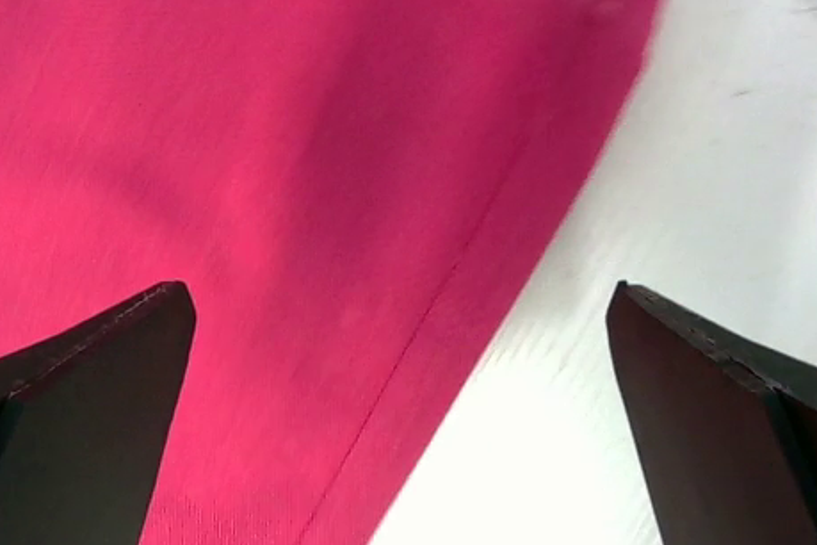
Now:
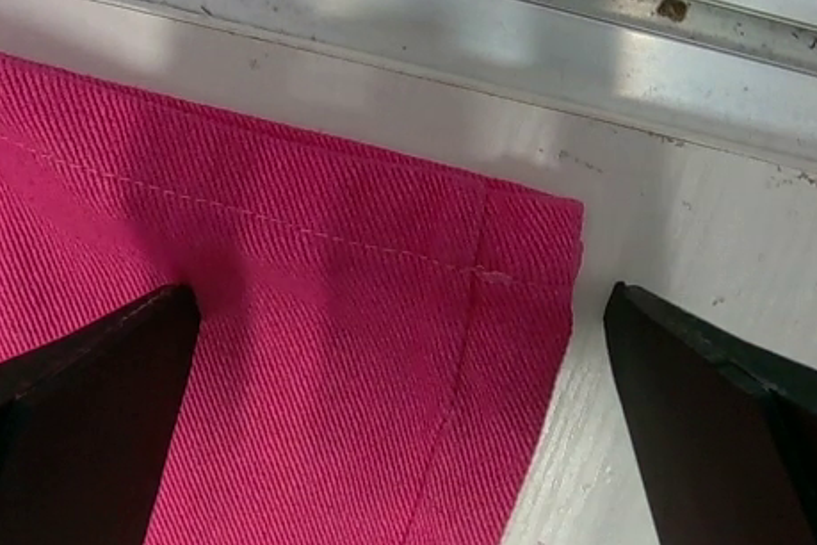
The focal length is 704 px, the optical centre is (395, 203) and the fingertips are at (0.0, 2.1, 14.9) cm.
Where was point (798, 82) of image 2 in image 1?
out of view
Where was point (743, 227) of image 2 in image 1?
[770, 38]
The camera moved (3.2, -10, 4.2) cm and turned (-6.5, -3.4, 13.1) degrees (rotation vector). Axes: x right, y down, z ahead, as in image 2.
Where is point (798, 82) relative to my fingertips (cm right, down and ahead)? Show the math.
In image 1: out of view, so can't triangulate
Depth by eye ≈ 14.8 cm
Right of the camera = (x - centre x) * depth / focal length = (798 - 395) * 14.8 / 704 = 8.5 cm
Down from the camera = (y - centre y) * depth / focal length = (82 - 203) * 14.8 / 704 = -2.5 cm
Offset = (right, down, depth) - fingertips = (8.5, -2.5, 14.8) - (0.0, 2.1, 14.9) = (8.5, -4.6, -0.1) cm
Between the fingers? no
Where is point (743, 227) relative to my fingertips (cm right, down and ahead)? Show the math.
In image 1: (770, 38)
Lens distortion: small
With the camera's turn undone = (770, 38) rotated by (6.5, 3.4, -13.1) degrees = (781, -149)
Shift in y = -149 - 227 = -376 px
Pixels from centre = -149 - 203 = -352 px
Depth = (focal length * move down - pixels from centre * move ahead) / shift = (704 * (-10) - (-352) * 4.2) / (-376) = (-7040 - (-1478.4)) / (-376) = -5561.6 / (-376) = 14.8 cm
Right of the camera = (x - centre x) * depth / focal length = (743 - 395) * 14.8 / 704 = 7.3 cm
Down from the camera = (y - centre y) * depth / focal length = (227 - 203) * 14.8 / 704 = 0.5 cm
Offset = (right, down, depth) - fingertips = (7.3, 0.5, 14.8) - (0.0, 2.1, 14.9) = (7.3, -1.6, -0.1) cm
Between the fingers? no
